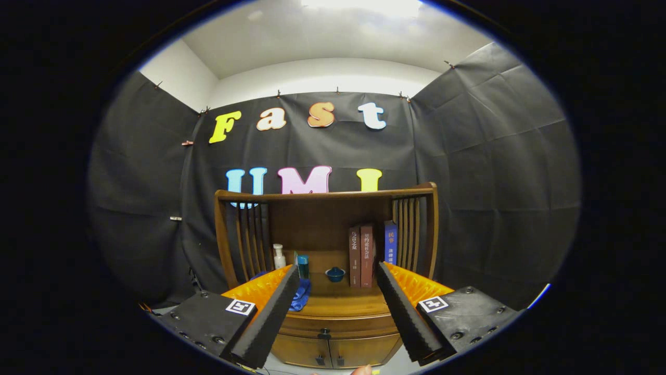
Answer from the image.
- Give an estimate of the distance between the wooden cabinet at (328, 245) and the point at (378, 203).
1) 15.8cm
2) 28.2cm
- 2
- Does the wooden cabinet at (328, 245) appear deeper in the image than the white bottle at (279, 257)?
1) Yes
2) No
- 1
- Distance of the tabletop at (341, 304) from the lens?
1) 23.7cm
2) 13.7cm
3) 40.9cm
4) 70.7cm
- 3
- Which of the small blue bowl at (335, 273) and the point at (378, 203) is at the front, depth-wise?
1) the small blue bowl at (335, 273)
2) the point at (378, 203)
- 1
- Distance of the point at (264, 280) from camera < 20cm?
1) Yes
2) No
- 1
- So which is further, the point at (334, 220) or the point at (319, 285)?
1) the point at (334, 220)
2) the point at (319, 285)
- 1
